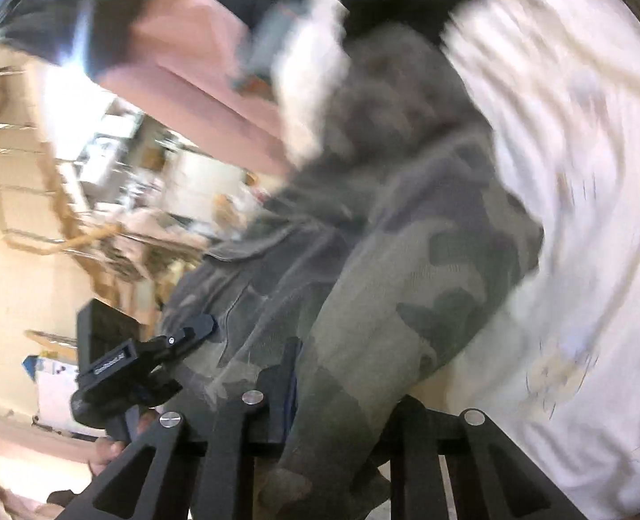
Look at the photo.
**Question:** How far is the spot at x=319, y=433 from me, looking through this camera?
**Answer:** 75 millimeters.

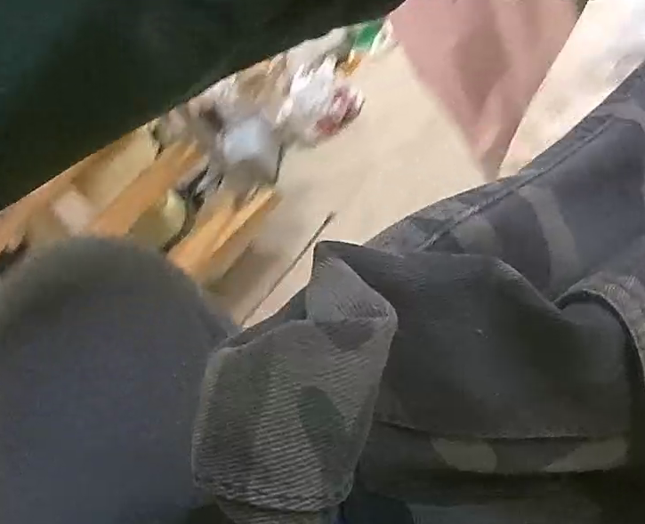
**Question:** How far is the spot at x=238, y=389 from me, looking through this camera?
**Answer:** 94 millimeters.

